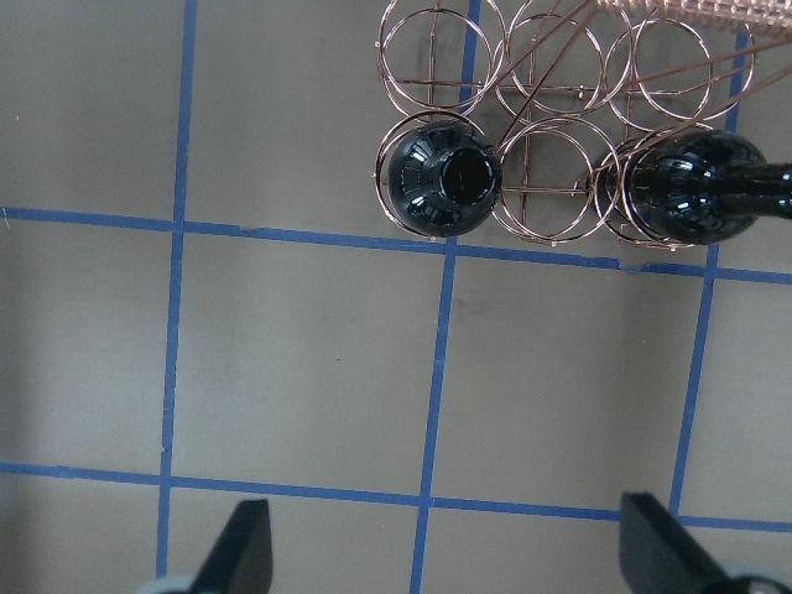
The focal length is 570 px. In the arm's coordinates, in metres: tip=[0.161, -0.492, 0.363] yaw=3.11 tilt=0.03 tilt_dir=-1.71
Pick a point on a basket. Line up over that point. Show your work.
Basket: at (545, 74)
Going straight down, the gripper lands at: (412, 336)
Offset right in the image ≈ 0.120 m
Offset up in the image ≈ 0.230 m
Image right, in the arm's axes = (cos(yaw), sin(yaw)) = (cos(3.11), sin(3.11)) = (-1.000, 0.032)
Image up, in the arm's axes = (-sin(yaw), cos(yaw)) = (-0.032, -1.000)
Move = offset right * image right + offset up * image up = 0.120 * (-1.000, 0.032) + 0.230 * (-0.032, -1.000) = (-0.127, -0.226) m
New position = tip + move = (0.161, -0.492) + (-0.127, -0.226) = (0.034, -0.718) m
Distance to move = sqrt((-0.127)^2 + (-0.226)^2) = 0.259 m
Lined up to begin with (within 0.02 m)? 0.259 >= 0.02, so no
